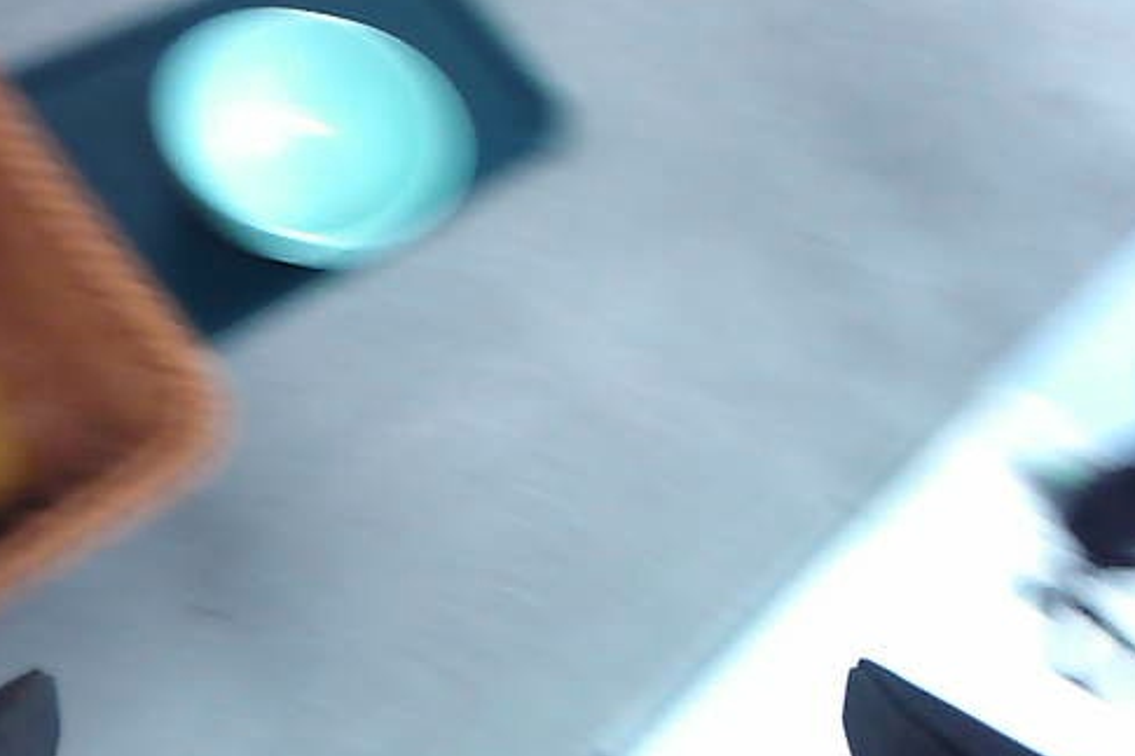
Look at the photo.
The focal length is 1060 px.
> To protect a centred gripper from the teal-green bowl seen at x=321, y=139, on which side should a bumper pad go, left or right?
Left.
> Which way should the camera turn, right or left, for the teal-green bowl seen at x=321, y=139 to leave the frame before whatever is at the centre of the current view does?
Right.
